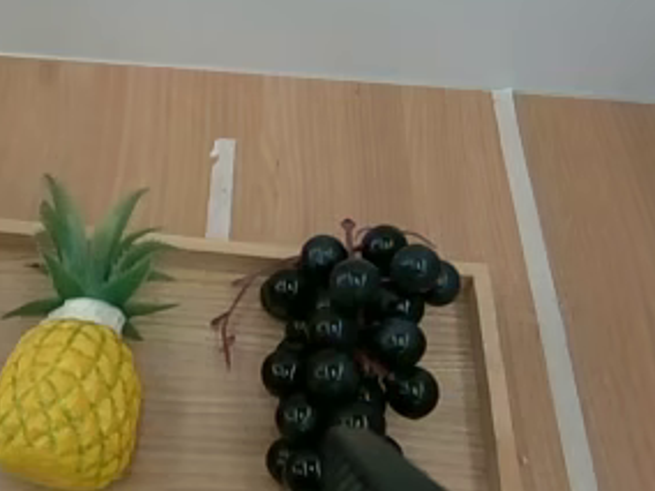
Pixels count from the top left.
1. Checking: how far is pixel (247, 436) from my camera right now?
15.4 in or so.
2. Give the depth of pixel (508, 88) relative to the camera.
22.2 in or so.
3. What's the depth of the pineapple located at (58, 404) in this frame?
Somewhere near 12.7 in.
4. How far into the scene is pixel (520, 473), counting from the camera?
I'd estimate 15.1 in.
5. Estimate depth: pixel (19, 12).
Its depth is about 19.9 in.
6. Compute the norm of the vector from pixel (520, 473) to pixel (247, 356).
Roughly 4.9 in in a straight line.
